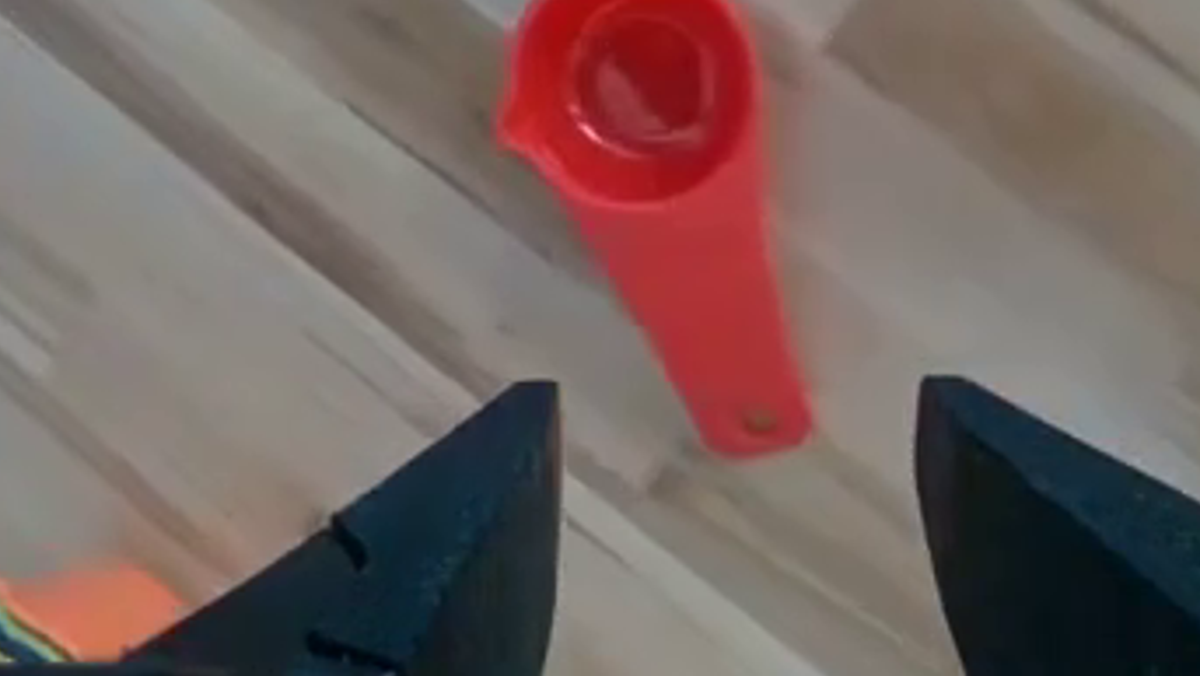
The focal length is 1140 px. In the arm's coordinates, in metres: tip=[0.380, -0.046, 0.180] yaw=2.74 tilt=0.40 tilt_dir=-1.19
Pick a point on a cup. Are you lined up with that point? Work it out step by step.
Cup: pixel (638, 124)
Going straight down, the gripper lands at: (896, 249)
Offset right in the image ≈ -0.064 m
Offset up in the image ≈ 0.031 m
Image right, in the arm's axes = (cos(yaw), sin(yaw)) = (cos(2.74), sin(2.74)) = (-0.920, 0.391)
Image up, in the arm's axes = (-sin(yaw), cos(yaw)) = (-0.391, -0.920)
Move = offset right × image right + offset up × image up = -0.064 × (-0.920, 0.391) + 0.031 × (-0.391, -0.920) = (0.047, -0.054) m
New position = tip + move = (0.380, -0.046) + (0.047, -0.054) = (0.427, -0.100) m
Length of the move = √(0.047² + (-0.054)²) = 0.072 m
Lined up (within 0.02 m)? 0.072 ≥ 0.02, so no
